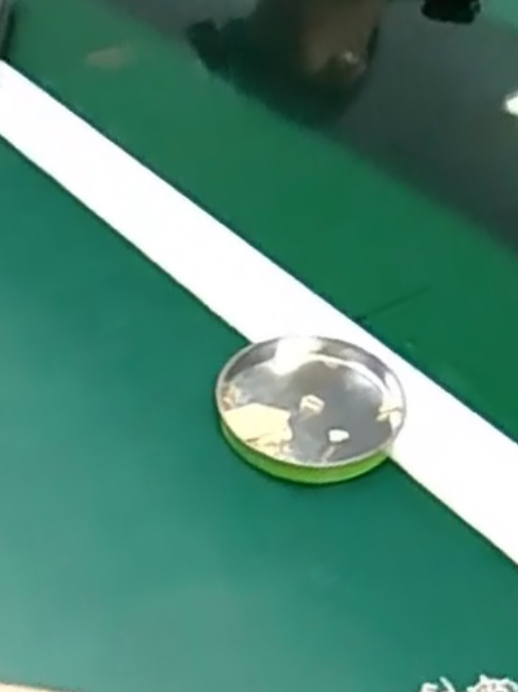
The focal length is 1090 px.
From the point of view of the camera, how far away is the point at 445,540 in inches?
14.12

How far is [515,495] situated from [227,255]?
0.176m

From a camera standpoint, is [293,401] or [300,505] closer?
[300,505]

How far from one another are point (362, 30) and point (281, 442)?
1.179 m

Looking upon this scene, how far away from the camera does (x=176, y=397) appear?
388mm

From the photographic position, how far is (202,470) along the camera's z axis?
0.370 m

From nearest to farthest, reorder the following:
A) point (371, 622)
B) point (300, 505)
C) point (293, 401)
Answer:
point (371, 622) < point (300, 505) < point (293, 401)

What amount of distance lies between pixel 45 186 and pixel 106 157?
0.133 ft

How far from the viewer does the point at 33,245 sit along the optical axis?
461 mm

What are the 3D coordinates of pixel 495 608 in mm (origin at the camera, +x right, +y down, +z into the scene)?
(72, 80, 340)

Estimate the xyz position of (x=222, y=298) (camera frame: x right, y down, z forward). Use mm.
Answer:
(-16, -21, 477)

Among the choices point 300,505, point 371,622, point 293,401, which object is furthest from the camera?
point 293,401

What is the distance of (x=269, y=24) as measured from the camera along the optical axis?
1440 mm

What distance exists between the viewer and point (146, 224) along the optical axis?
50.2 centimetres

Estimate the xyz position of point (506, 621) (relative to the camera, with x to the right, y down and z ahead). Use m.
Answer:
(0.075, 0.083, 0.337)

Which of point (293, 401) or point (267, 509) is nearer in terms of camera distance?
point (267, 509)

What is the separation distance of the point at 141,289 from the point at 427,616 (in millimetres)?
177

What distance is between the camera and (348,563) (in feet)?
1.143

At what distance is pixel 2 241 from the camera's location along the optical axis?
1.528ft

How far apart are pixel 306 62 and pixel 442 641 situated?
1.238 meters

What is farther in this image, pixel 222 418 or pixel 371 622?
pixel 222 418

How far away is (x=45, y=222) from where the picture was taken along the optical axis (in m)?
0.475

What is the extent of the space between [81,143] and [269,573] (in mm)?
277
